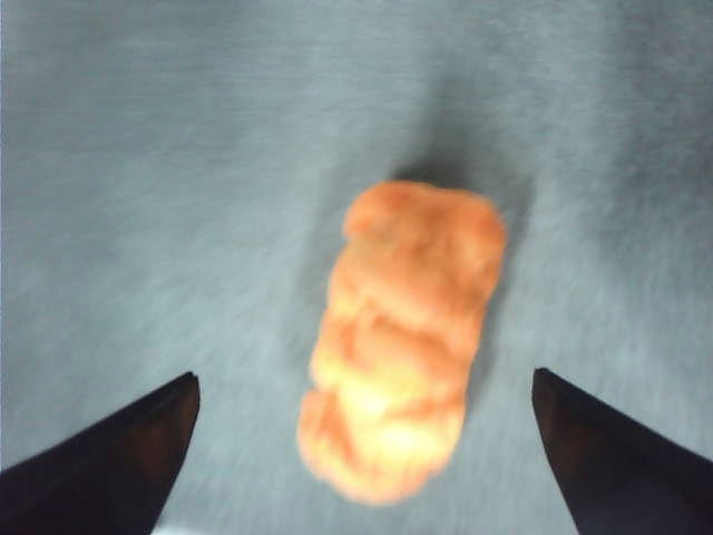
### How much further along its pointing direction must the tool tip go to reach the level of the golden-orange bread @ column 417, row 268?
0.045 m.

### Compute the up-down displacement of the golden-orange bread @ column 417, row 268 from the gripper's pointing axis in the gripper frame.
Up: 0.014 m.

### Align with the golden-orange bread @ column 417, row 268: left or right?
Right.

